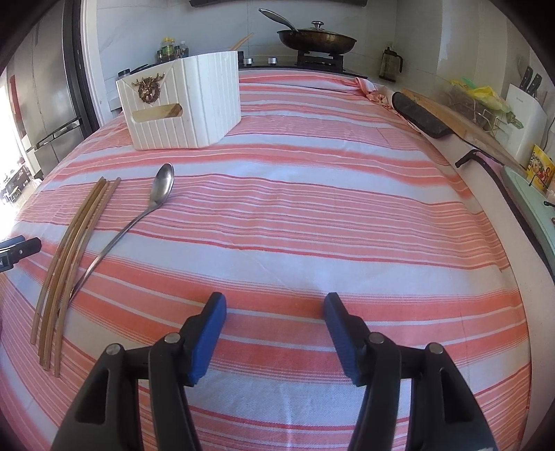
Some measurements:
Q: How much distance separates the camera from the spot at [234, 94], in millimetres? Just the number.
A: 253
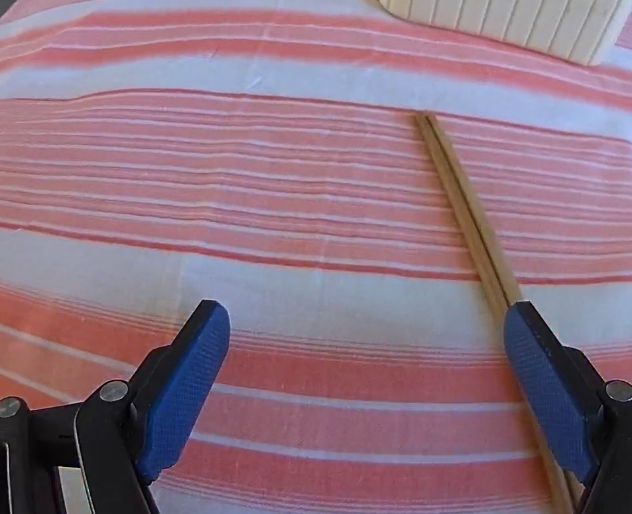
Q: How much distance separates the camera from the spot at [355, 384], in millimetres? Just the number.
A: 122
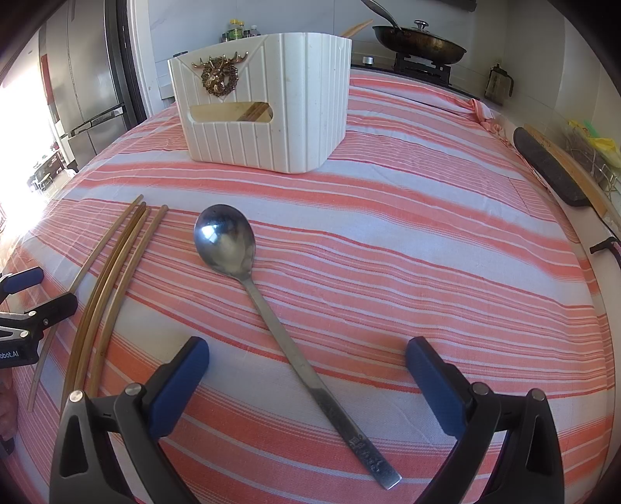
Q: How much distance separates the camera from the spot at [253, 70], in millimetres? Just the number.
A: 125
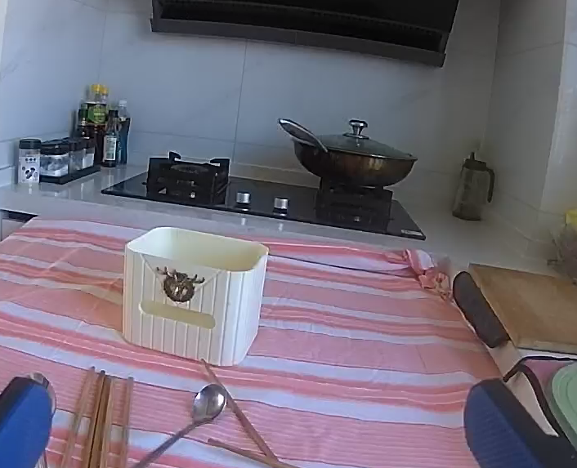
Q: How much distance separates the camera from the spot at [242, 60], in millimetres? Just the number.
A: 1478
